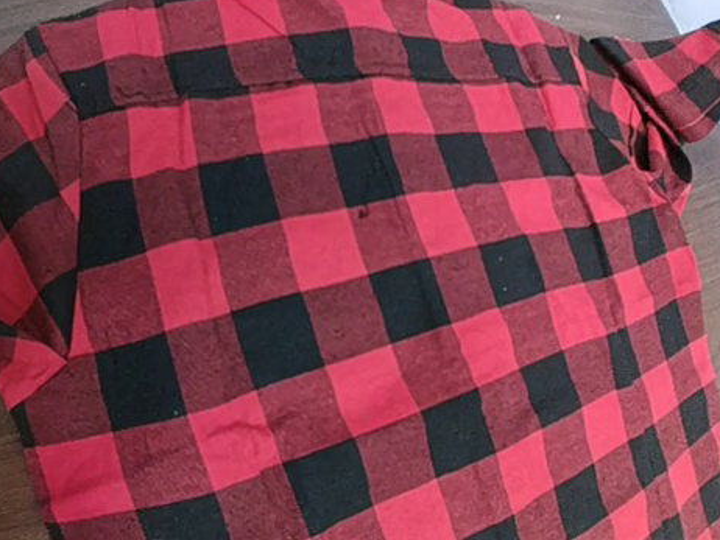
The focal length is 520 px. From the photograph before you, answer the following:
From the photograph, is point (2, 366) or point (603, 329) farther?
point (603, 329)

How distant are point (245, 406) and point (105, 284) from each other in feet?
0.30

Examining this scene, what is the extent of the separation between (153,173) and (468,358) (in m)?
0.20

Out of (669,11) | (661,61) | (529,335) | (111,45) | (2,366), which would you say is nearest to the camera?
(2,366)

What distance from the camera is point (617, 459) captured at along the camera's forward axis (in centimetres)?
32.0

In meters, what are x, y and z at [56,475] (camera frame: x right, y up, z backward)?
(-0.139, -0.091, -0.199)

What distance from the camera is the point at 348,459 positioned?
0.25 meters

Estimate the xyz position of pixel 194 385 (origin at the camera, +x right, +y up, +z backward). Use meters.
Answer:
(-0.076, -0.052, -0.229)

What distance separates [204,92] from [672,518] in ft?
1.45

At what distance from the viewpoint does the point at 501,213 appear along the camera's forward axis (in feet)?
1.09

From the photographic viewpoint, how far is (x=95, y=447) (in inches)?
8.24

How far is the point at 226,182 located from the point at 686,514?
0.42m

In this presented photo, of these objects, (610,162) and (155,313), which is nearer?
(155,313)

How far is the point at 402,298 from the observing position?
0.951ft

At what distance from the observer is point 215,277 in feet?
0.83

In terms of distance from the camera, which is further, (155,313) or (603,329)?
(603,329)

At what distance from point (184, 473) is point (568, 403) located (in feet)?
0.77

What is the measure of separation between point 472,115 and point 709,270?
11.38 inches

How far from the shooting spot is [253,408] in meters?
0.24

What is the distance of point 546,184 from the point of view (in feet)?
1.16

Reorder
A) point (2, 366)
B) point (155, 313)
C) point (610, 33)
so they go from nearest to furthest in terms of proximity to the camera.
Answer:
1. point (2, 366)
2. point (155, 313)
3. point (610, 33)

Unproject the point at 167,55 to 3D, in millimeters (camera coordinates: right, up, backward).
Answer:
(-112, 127, -278)

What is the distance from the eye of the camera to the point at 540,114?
0.36 metres
